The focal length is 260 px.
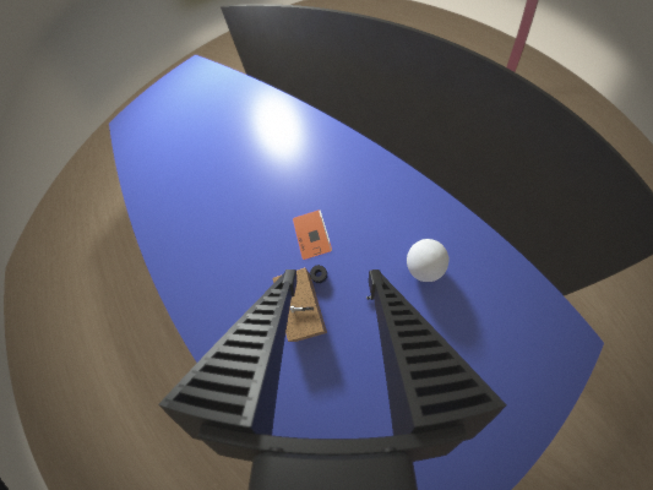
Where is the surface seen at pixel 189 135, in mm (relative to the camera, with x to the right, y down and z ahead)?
(-410, -320, 640)

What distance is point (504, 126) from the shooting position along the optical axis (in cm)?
43.9

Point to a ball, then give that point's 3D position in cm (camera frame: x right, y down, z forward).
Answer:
[428,260], at (14.4, 2.2, 34.5)

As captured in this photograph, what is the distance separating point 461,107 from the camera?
1.634 feet

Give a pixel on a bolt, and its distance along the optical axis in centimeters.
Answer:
(300, 309), 36.2 centimeters

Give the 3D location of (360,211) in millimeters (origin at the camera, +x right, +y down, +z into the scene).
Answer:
(62, -61, 462)

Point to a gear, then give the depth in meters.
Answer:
(319, 270), 0.419 meters

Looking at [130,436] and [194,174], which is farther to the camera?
[130,436]

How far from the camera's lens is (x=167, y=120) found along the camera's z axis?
0.71 m

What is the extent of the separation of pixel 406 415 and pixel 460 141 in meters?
0.69

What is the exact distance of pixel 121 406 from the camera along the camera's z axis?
3.625ft

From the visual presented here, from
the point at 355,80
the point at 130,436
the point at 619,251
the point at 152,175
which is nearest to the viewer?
the point at 619,251

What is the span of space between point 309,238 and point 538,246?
66.5 centimetres

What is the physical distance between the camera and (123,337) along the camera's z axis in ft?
4.24

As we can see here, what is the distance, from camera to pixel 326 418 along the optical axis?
336 mm

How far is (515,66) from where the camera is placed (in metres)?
1.25

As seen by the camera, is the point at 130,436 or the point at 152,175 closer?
the point at 152,175

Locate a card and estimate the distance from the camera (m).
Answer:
[311, 234], 0.457 m

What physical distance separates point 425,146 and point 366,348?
619 mm

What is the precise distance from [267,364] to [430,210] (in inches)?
16.86

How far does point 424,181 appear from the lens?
1.536 ft
